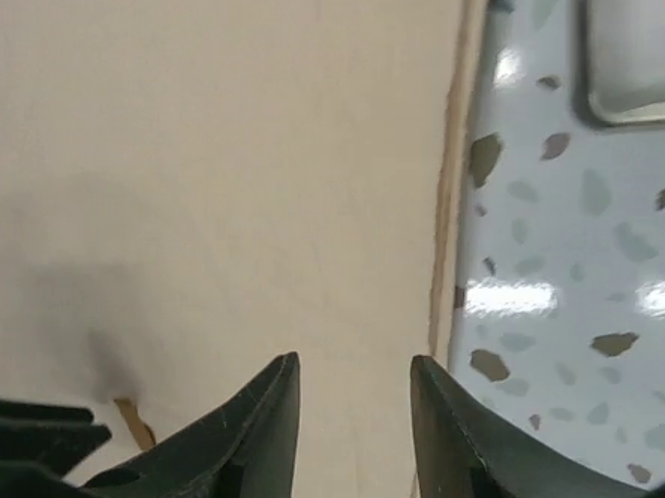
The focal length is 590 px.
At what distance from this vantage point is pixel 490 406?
0.29 m

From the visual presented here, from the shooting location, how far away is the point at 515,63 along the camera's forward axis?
0.806 feet

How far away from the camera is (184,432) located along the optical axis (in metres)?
0.09

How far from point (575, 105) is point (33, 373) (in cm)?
55.3

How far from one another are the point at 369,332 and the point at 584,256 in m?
0.12

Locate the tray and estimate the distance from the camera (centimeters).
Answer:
[602, 112], 22.7 centimeters

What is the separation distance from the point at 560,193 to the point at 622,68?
5.5 cm

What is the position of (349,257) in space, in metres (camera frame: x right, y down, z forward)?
(0.009, 0.005, 0.317)

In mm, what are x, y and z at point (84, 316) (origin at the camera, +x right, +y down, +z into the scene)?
(-206, 57, 495)

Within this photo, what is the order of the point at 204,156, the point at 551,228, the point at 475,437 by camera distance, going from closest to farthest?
the point at 475,437 → the point at 551,228 → the point at 204,156

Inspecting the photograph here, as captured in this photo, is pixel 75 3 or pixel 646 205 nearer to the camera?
pixel 646 205

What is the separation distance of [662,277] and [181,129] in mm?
274

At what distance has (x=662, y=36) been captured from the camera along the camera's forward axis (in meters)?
0.20

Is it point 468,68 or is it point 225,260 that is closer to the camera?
point 468,68

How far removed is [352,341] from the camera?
1.086 ft

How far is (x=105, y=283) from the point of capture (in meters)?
0.46

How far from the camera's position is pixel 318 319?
342 mm

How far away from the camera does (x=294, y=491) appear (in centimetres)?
39.8
